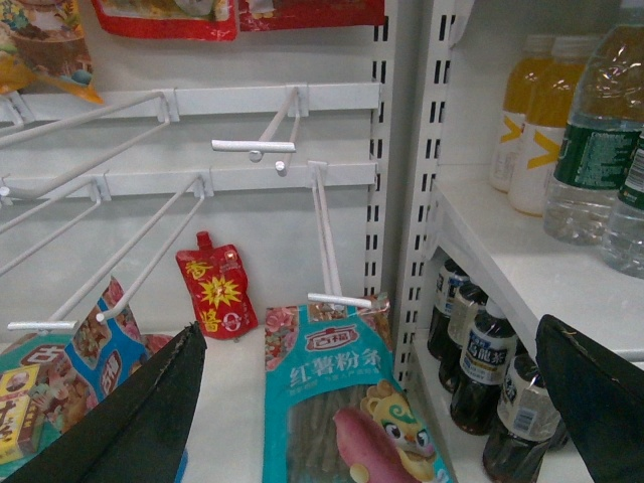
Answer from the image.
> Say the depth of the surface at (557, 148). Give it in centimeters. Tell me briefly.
About 41.8 cm.
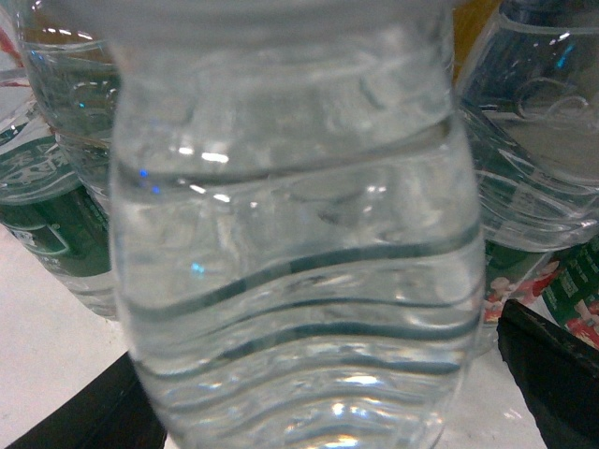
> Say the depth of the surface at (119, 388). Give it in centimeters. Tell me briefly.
About 7.3 cm.
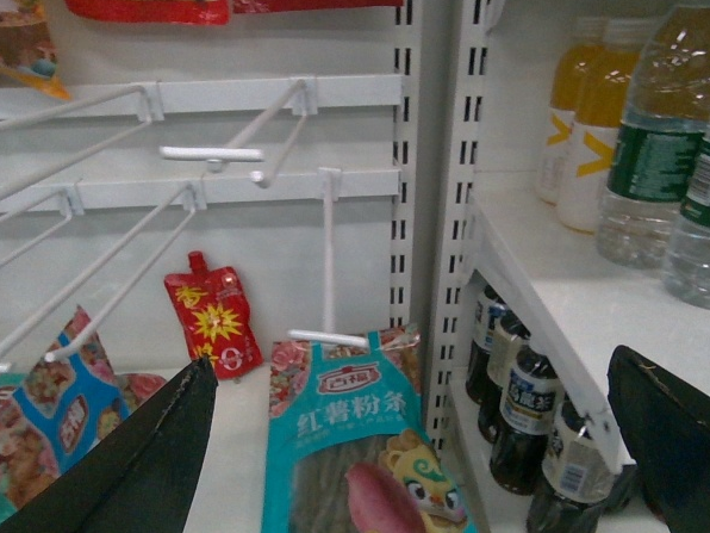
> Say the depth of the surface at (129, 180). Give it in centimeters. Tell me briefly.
About 51.0 cm.
